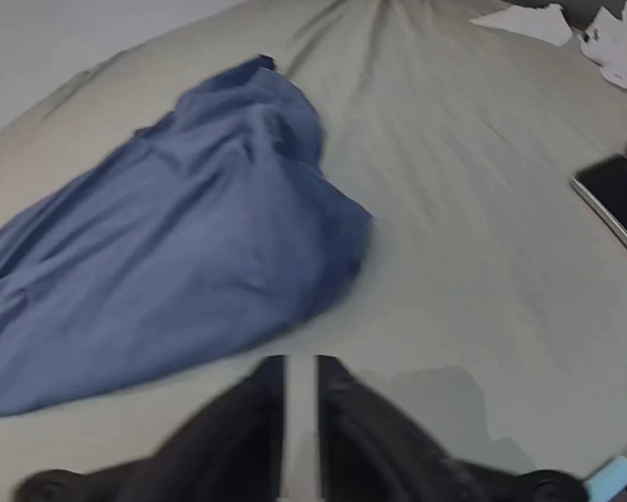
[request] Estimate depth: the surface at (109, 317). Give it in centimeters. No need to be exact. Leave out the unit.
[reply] 22
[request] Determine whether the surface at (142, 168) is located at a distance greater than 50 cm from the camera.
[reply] No.
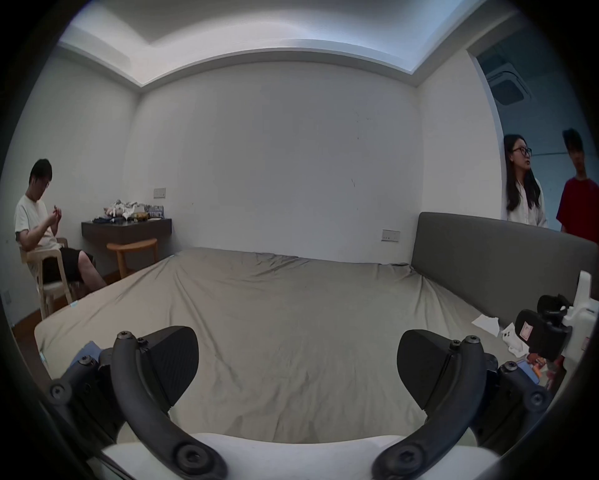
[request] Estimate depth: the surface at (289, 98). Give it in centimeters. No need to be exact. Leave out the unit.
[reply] 121
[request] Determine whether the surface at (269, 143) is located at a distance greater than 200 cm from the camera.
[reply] No.
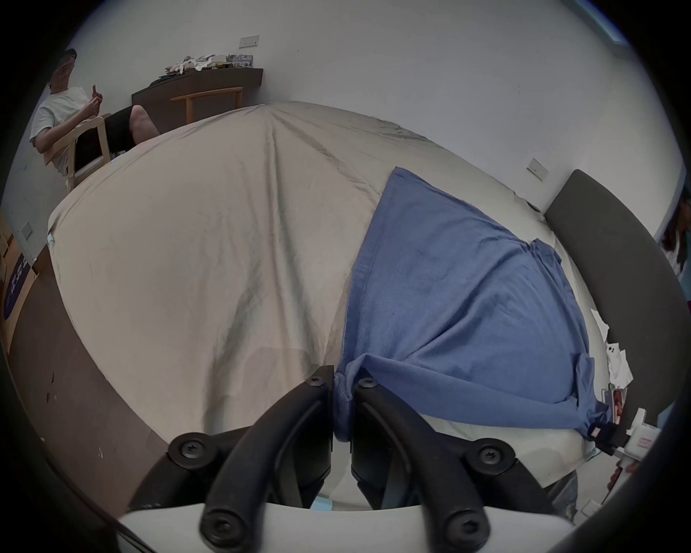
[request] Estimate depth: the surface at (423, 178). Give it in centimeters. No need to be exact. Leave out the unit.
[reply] 47
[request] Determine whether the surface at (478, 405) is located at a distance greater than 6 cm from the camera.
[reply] Yes.
